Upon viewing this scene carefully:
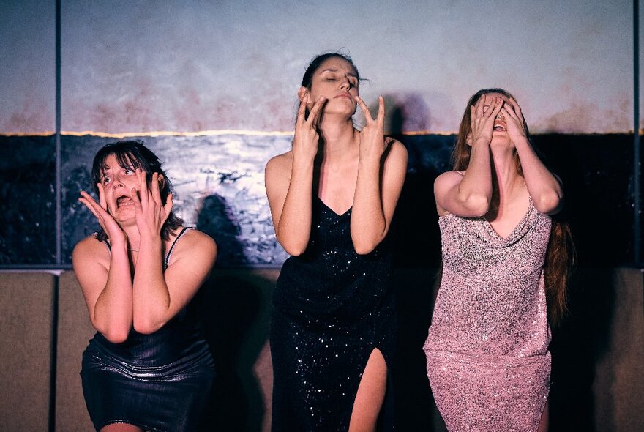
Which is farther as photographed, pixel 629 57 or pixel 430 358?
pixel 629 57

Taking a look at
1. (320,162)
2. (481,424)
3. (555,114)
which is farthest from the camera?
(555,114)

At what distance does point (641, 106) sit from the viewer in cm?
293

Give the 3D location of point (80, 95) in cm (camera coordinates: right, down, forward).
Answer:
(-116, -58, 295)

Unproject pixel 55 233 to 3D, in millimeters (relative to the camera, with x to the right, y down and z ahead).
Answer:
(-1284, 86, 2955)

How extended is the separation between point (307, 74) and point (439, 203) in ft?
2.24

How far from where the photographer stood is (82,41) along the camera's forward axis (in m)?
2.97

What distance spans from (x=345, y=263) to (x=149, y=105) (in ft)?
4.92

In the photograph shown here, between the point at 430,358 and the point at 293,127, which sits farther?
the point at 293,127

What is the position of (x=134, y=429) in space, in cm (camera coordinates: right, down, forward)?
(-60, 68, 195)

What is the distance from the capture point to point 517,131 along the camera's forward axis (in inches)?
73.2

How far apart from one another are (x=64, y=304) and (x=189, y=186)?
2.51ft

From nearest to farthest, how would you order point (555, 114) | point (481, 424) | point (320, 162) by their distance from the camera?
point (481, 424) < point (320, 162) < point (555, 114)

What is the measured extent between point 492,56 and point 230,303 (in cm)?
168

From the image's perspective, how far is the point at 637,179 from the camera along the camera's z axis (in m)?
2.94

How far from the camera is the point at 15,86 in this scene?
2.96 m

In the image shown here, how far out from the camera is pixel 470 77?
2.92 m

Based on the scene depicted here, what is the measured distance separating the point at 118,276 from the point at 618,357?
2096mm

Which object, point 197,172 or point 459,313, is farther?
point 197,172

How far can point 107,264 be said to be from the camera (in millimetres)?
2109

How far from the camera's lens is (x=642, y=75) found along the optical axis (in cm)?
293

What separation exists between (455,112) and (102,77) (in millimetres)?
1706

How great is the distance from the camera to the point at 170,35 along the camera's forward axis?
117 inches
